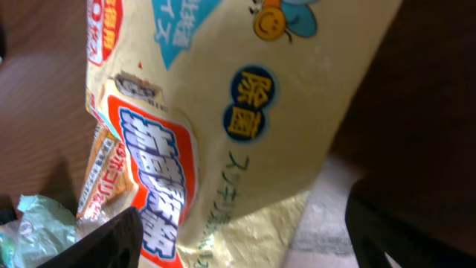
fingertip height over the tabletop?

25 millimetres

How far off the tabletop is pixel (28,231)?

35 millimetres

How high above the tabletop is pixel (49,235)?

23 millimetres

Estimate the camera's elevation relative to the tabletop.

100 millimetres

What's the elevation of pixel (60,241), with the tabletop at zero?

17 millimetres

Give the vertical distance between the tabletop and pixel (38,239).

31 millimetres

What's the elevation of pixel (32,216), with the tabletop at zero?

30 millimetres

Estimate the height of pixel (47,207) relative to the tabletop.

20 millimetres

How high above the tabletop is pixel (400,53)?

0 millimetres

